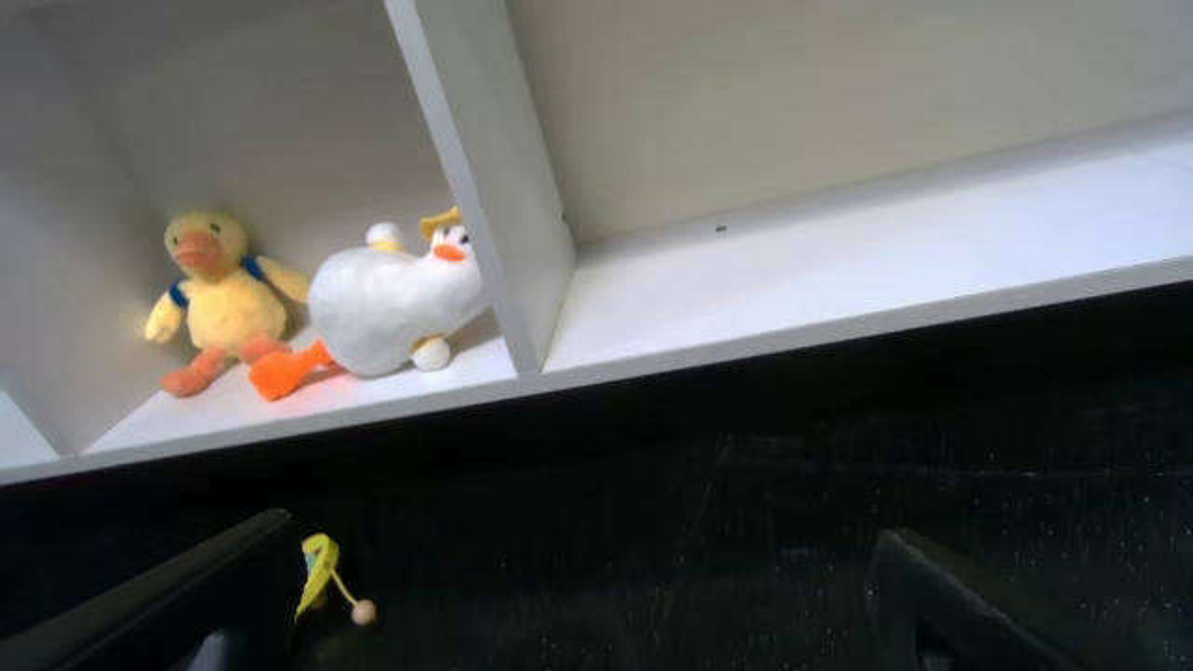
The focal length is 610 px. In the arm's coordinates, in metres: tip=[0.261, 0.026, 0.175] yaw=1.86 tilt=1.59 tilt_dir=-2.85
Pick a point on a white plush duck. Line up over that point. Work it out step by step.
White plush duck: pixel (392, 301)
Where the gripper would land: below the picture
Gap right in the picture ≈ -0.131 m
Gap up in the picture ≈ 0.236 m
Picture right, in the arm's axes = (cos(yaw), sin(yaw)) = (cos(1.86), sin(1.86)) = (-0.285, 0.958)
Picture up, in the arm's axes = (-sin(yaw), cos(yaw)) = (-0.958, -0.285)
Move = gap right × picture right + gap up × picture up = -0.131 × (-0.285, 0.958) + 0.236 × (-0.958, -0.285) = (-0.189, -0.193) m
New position = tip + move = (0.261, 0.026) + (-0.189, -0.193) = (0.072, -0.167) m
Length of the move = √((-0.189)² + (-0.193)²) = 0.270 m
Lined up to begin with (within 0.02 m)? 0.270 ≥ 0.02, so no
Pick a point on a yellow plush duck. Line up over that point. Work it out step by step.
Yellow plush duck: pixel (226, 299)
Where the gripper would land: below the picture
Gap right in the picture ≈ -0.286 m
Gap up in the picture ≈ 0.317 m
Picture right, in the arm's axes = (cos(yaw), sin(yaw)) = (cos(1.86), sin(1.86)) = (-0.285, 0.958)
Picture up, in the arm's axes = (-sin(yaw), cos(yaw)) = (-0.958, -0.285)
Move = gap right × picture right + gap up × picture up = -0.286 × (-0.285, 0.958) + 0.317 × (-0.958, -0.285) = (-0.222, -0.364) m
New position = tip + move = (0.261, 0.026) + (-0.222, -0.364) = (0.039, -0.338) m
Length of the move = √((-0.222)² + (-0.364)²) = 0.426 m
Lined up to begin with (within 0.02 m)? 0.426 ≥ 0.02, so no
